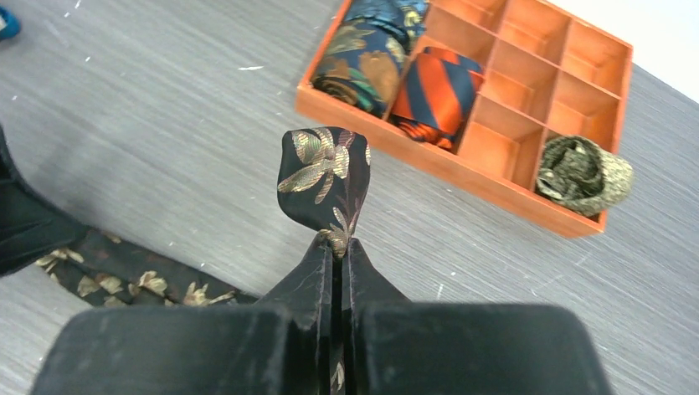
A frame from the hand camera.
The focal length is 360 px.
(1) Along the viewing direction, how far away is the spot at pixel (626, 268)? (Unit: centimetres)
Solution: 42.3 cm.
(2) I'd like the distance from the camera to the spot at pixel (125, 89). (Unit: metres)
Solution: 0.359 m.
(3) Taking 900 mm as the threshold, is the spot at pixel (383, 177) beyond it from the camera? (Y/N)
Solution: N.
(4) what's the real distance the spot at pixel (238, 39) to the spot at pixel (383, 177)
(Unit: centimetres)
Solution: 22.2 cm.
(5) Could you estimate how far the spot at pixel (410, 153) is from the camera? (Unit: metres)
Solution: 0.378 m.
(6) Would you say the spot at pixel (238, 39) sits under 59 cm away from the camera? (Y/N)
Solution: Y.
